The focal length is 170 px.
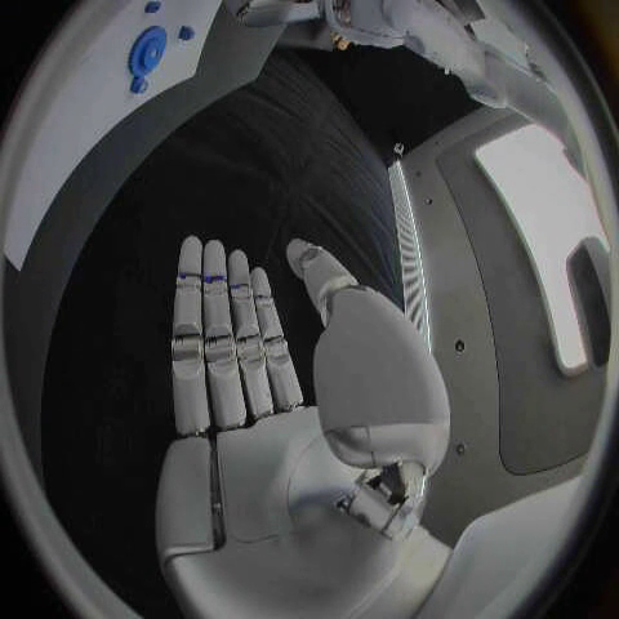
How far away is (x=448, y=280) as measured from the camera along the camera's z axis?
132.5cm

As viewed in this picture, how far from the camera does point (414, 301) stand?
1.446 metres

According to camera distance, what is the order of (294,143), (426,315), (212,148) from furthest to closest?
1. (426,315)
2. (294,143)
3. (212,148)

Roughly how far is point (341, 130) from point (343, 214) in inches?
43.92

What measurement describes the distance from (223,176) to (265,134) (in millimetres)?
439

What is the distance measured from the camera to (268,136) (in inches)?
33.62

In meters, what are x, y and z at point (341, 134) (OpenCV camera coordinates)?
(0.387, -1.492, 1.465)

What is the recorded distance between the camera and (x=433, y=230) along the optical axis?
5.062ft

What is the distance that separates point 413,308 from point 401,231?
0.749 m

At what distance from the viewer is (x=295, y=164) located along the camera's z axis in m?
0.941

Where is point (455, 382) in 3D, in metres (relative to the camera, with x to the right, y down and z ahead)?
(1.233, 0.471, 1.049)

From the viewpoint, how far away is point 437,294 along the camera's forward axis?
140.3 cm

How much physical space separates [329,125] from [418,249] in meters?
1.439

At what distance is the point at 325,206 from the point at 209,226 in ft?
2.333

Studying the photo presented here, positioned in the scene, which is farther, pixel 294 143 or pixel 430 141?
pixel 430 141

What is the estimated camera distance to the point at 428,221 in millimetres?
1621

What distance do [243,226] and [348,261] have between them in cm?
64.4

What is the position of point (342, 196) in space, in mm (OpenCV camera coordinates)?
(279, -671, 1162)

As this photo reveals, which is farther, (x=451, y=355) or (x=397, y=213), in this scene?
(x=397, y=213)

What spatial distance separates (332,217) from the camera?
3.382 ft

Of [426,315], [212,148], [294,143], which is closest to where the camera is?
[212,148]

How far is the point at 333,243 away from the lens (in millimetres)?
984

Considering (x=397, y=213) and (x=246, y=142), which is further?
(x=397, y=213)
